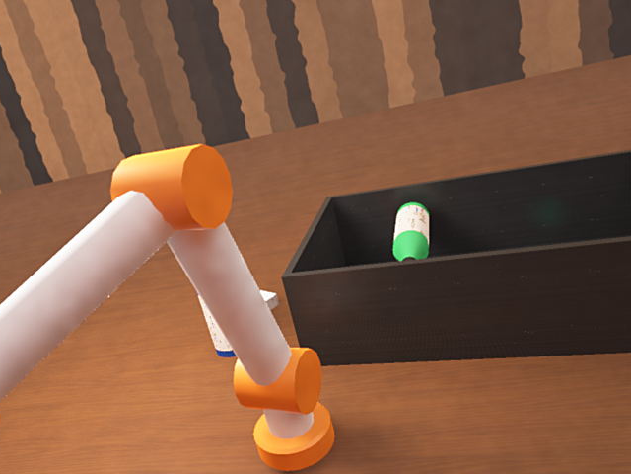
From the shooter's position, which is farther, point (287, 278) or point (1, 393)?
point (287, 278)

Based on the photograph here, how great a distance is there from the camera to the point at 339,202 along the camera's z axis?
1180mm

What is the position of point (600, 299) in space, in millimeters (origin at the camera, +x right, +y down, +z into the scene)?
(385, 85, 746)

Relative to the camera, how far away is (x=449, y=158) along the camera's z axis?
6.273ft

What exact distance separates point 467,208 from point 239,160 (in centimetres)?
186.2

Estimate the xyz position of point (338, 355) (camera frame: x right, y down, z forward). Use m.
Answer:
(0.037, 0.192, 0.869)

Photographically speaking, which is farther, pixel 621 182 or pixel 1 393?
pixel 621 182

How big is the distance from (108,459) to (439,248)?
76.9cm

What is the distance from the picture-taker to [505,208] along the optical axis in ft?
3.656

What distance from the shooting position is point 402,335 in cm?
83.0

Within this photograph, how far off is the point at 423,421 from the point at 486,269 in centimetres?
22.6

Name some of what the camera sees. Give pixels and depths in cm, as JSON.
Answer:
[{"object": "bottle", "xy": [411, 232], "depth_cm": 99.7}]

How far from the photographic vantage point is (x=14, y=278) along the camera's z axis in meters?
1.717

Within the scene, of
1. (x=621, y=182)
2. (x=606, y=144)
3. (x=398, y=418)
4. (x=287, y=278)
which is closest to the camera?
(x=398, y=418)

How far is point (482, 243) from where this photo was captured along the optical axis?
1.152m

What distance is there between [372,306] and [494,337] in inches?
7.16

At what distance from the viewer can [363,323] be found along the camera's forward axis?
32.92 inches

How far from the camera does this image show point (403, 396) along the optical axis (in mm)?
774
